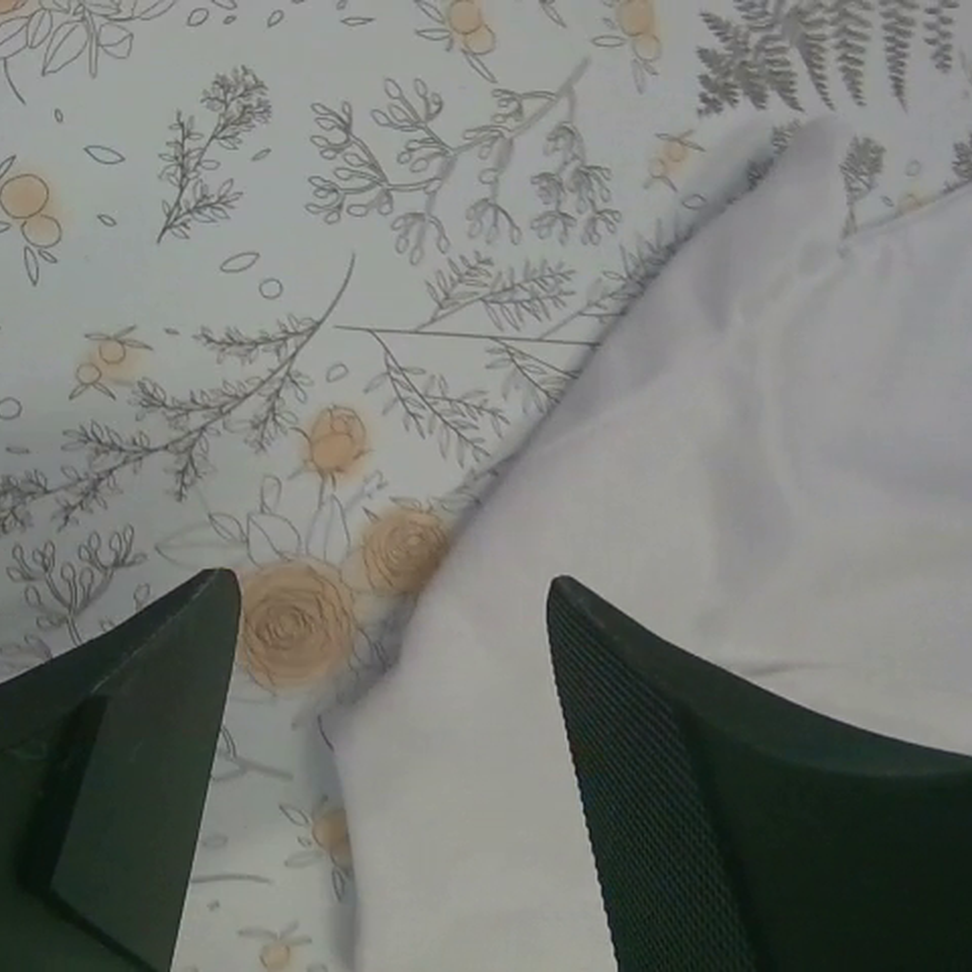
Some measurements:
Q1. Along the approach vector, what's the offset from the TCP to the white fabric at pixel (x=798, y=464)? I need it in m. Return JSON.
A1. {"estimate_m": 0.103}

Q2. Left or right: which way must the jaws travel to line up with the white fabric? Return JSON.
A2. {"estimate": "right"}

